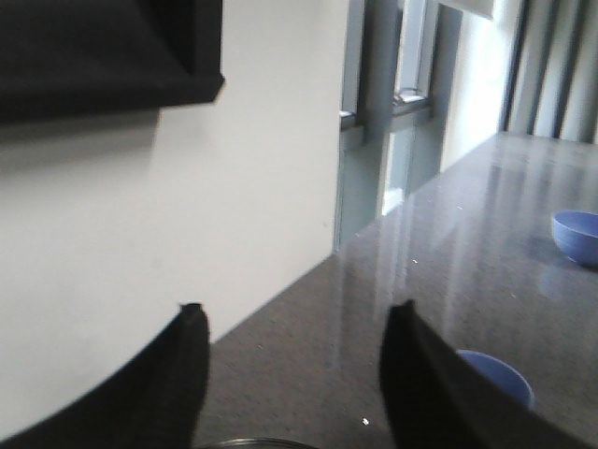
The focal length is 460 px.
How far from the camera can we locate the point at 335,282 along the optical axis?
0.72m

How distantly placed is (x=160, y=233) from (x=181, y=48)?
7.32 inches

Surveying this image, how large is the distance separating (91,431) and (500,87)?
2.36 metres

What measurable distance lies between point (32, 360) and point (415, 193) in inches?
37.89

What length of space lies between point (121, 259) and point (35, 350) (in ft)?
0.32

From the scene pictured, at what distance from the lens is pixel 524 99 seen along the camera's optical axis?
211.8cm

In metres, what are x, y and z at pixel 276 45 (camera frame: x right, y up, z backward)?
(-0.028, 0.190, -0.547)

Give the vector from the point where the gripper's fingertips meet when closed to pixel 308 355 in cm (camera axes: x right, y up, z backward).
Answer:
(1.2, -14.8, -44.1)

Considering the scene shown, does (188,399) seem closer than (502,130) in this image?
Yes

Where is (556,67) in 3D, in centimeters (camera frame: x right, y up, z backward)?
(111.9, 60.0, -202.7)

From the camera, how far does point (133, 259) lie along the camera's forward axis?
1.425 feet

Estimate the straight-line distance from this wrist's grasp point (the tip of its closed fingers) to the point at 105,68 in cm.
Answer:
25.2

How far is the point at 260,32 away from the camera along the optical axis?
0.52 meters

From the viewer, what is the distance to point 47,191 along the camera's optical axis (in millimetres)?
348

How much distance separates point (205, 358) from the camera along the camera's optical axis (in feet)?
0.34

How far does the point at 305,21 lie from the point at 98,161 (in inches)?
13.12

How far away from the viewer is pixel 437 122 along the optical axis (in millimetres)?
2244

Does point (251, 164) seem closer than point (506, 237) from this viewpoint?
Yes

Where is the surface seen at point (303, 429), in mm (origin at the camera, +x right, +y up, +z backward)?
(4, -221, -458)

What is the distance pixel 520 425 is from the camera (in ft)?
0.22

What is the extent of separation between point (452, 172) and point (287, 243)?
34.53 inches

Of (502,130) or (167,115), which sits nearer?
(167,115)

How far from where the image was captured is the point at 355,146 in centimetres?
157.3

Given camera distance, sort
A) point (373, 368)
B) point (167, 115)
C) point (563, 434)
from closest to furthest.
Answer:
point (563, 434)
point (167, 115)
point (373, 368)

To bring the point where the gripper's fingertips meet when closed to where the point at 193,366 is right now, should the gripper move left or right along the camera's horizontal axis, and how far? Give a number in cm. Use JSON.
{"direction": "left", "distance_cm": 2.1}

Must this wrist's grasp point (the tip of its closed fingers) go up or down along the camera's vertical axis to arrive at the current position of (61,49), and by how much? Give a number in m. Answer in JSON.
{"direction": "up", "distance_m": 0.127}

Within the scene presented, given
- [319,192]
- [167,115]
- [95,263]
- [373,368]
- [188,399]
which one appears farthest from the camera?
[319,192]
